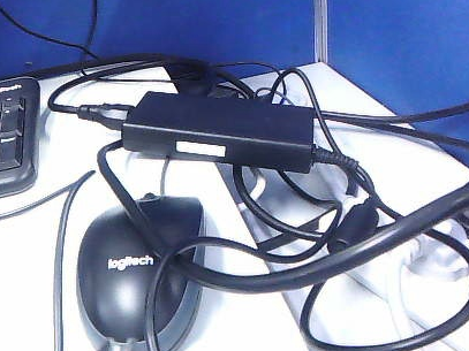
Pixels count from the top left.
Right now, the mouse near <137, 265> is 14 centimetres from the gripper tips.
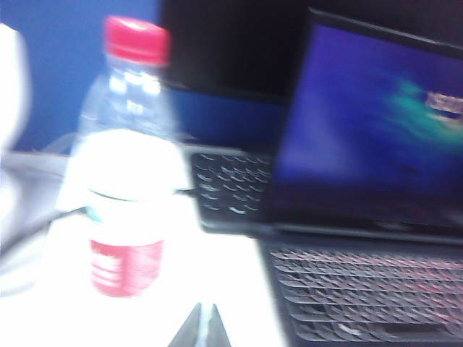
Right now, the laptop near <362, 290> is 29 centimetres from the gripper tips.
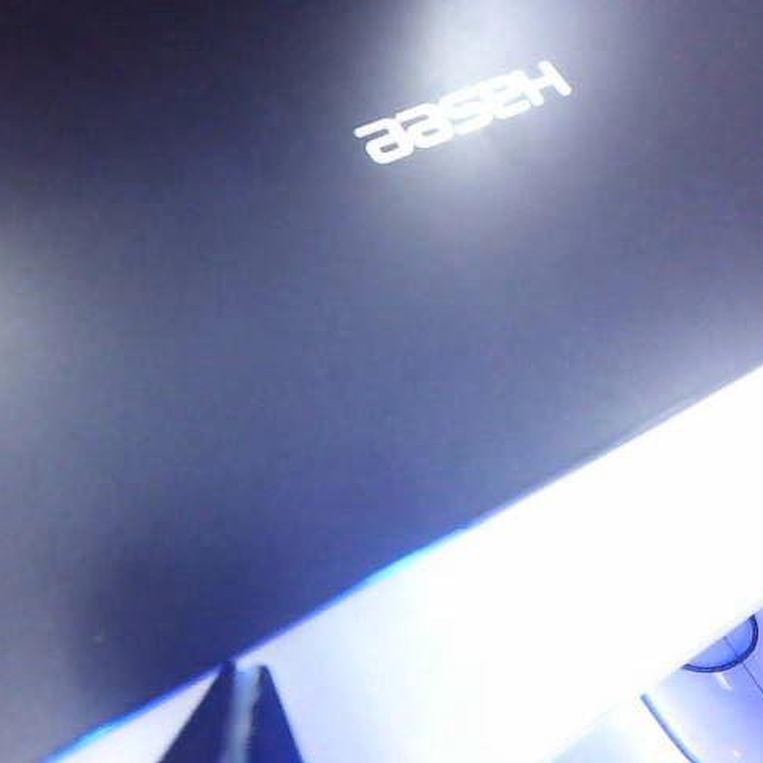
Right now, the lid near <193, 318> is 6 centimetres from the gripper tips.
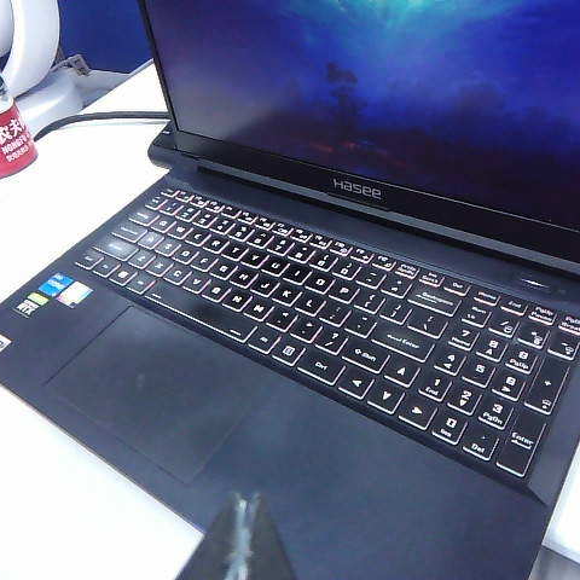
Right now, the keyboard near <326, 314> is 24 centimetres from the gripper tips.
